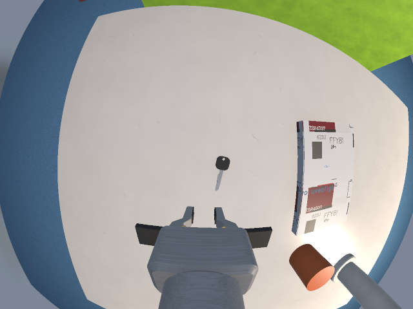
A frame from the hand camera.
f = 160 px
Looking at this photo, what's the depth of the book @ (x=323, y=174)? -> Approx. 21.7 centimeters
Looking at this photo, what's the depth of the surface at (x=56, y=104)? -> Approx. 109.7 centimeters
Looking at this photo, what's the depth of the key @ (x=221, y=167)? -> Approx. 23.3 centimeters
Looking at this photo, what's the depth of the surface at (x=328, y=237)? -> Approx. 24.4 centimeters
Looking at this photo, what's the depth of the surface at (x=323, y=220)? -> Approx. 22.2 centimeters
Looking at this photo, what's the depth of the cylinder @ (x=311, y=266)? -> Approx. 18.4 centimeters
